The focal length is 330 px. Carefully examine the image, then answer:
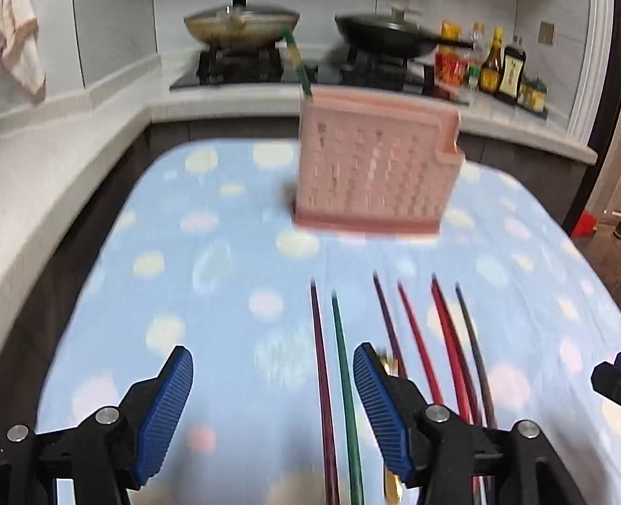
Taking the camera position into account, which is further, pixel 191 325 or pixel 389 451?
pixel 191 325

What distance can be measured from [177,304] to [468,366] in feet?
0.853

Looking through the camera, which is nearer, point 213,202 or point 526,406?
point 526,406

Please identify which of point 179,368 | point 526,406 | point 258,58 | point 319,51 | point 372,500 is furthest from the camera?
point 319,51

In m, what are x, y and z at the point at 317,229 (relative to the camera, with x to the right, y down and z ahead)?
(0.008, -0.025, 0.370)

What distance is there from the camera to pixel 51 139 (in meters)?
0.430

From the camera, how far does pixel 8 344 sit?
0.197 m

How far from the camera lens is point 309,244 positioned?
0.349 metres

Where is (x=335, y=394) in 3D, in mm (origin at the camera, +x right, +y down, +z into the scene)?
(20, 103, 225)

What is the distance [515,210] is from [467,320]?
30.1 centimetres

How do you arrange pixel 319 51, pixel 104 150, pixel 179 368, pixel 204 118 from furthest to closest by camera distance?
pixel 319 51 > pixel 204 118 > pixel 104 150 > pixel 179 368

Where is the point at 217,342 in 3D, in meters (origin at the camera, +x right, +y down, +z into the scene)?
(-0.072, 0.071, 0.245)

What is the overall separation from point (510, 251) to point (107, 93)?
0.844m

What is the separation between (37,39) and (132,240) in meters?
0.575

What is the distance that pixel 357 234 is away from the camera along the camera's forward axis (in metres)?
0.372

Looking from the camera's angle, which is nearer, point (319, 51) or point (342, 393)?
point (342, 393)

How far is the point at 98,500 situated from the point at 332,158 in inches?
12.51

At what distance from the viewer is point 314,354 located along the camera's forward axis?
0.818 feet

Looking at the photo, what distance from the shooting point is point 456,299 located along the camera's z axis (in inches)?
12.23

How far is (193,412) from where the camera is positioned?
0.653 ft

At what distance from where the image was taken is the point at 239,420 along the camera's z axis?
200 millimetres

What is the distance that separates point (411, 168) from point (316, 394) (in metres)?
0.237

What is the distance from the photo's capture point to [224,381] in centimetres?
22.1
